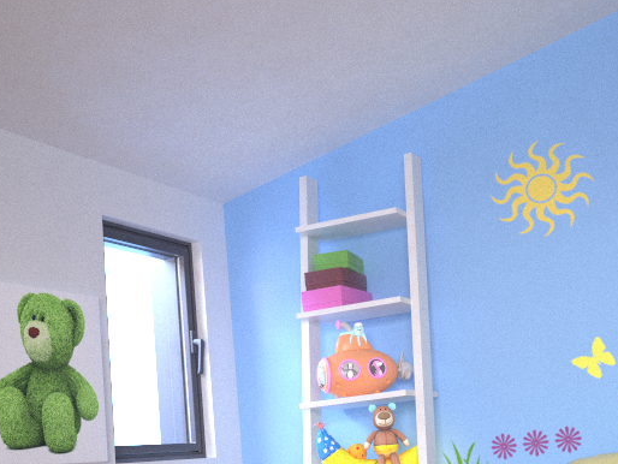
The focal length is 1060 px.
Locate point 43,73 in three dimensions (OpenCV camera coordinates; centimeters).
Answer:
(-61, -37, 257)

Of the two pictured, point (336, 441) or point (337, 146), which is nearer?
point (336, 441)

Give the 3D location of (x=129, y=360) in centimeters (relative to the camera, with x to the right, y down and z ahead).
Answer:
(-52, 37, 313)

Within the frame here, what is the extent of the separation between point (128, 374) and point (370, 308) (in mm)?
725

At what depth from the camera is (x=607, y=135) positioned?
306 centimetres

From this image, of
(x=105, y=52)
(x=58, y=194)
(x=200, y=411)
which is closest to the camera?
(x=105, y=52)

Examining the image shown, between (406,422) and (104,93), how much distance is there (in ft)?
4.33

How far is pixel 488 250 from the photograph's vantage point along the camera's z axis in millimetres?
3179

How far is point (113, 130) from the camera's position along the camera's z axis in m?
2.93

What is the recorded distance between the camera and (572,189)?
3.09 meters

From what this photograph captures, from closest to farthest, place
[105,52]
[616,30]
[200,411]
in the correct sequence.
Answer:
[105,52] < [616,30] < [200,411]

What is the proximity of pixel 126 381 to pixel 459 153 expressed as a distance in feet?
3.96

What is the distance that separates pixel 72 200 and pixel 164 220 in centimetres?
42

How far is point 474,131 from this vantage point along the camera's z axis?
326 cm

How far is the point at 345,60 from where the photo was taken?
2.93 metres

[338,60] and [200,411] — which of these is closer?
[338,60]

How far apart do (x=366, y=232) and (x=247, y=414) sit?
2.34 ft

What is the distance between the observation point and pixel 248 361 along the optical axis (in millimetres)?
3504

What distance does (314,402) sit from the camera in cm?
307

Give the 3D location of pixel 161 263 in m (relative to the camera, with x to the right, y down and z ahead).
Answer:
(-0.46, 0.10, 3.37)

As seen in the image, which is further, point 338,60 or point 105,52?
point 338,60

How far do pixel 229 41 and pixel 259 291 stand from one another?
3.59 ft

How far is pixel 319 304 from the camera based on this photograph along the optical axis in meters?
3.16
